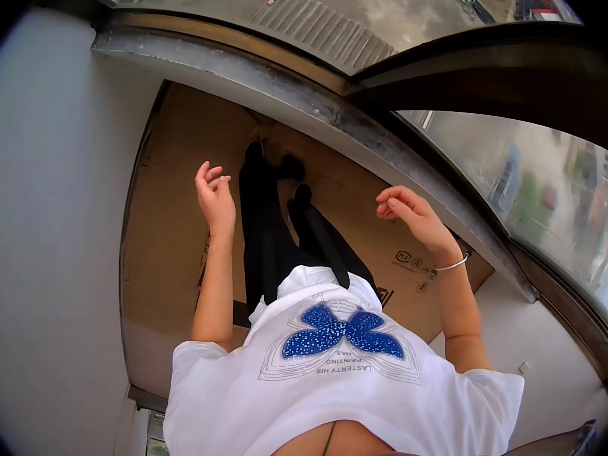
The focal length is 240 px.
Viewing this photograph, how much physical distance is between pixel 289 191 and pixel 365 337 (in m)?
1.09

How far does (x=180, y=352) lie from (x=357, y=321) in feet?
0.87

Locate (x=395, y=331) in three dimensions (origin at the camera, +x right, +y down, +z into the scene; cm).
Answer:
(12.3, 13.5, 27.4)

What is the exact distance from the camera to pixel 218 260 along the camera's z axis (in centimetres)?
37.1

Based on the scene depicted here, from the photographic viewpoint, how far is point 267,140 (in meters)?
1.14

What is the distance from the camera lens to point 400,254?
1.61 meters

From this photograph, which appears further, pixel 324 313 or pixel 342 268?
pixel 342 268

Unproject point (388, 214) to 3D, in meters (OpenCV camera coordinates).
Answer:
(0.152, -0.026, 0.406)

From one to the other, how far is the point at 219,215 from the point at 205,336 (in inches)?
7.90

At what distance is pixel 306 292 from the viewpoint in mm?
414

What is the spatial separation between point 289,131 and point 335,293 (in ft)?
3.14

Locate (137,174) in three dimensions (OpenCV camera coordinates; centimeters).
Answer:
(-94.0, -31.9, 105.9)

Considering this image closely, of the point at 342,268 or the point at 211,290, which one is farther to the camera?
the point at 342,268

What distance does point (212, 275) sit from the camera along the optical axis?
0.37m

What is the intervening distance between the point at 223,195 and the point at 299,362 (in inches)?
11.48

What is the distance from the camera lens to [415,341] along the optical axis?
0.26m

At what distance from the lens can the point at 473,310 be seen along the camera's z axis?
311mm

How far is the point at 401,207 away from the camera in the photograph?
34.2cm

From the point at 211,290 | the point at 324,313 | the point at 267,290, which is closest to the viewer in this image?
the point at 324,313

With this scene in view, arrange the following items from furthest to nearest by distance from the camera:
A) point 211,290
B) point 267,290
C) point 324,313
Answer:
point 267,290
point 211,290
point 324,313

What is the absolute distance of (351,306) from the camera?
1.177 feet

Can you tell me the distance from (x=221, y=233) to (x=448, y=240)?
14.52 inches
